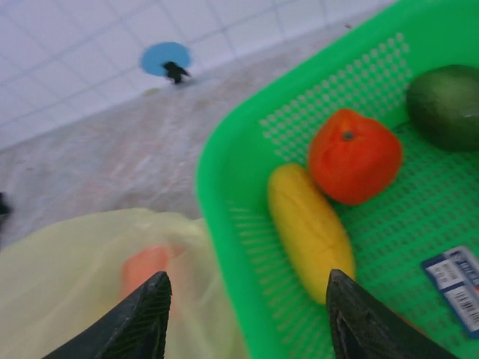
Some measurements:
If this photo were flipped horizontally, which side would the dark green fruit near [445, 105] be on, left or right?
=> left
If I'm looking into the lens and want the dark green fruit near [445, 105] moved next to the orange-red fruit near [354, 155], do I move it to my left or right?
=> right
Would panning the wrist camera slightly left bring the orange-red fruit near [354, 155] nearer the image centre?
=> no
